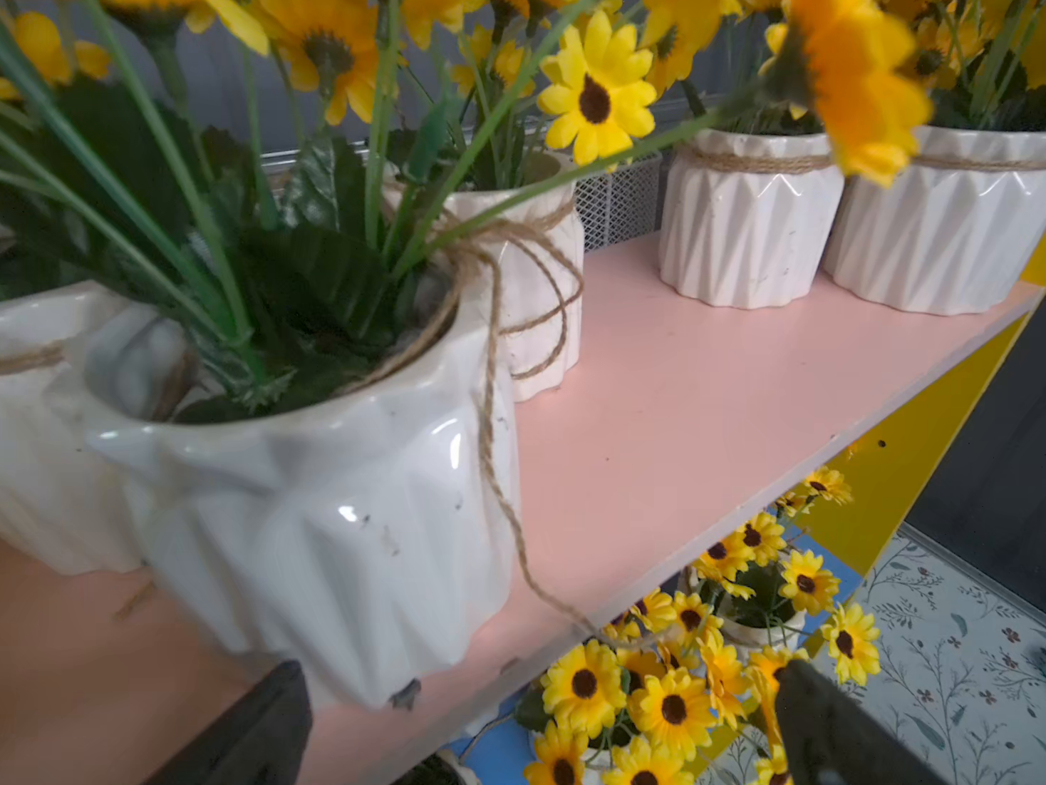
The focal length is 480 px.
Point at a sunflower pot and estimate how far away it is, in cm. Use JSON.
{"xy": [751, 199], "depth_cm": 23.3}
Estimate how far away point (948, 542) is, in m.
0.673
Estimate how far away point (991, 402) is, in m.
0.576
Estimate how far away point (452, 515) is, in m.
0.100
